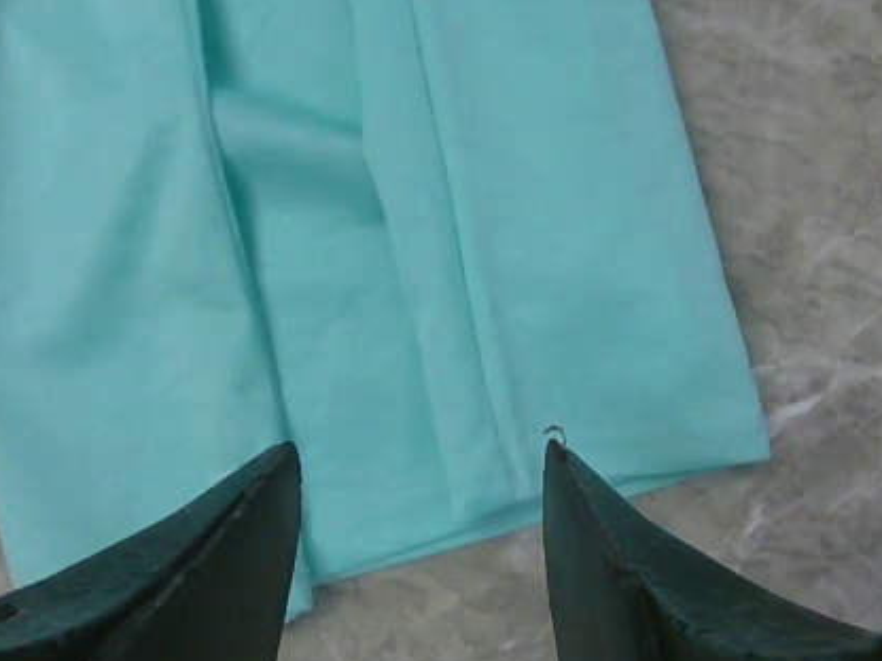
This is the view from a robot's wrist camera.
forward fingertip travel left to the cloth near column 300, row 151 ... 0.14 m
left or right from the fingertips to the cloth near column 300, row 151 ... Left
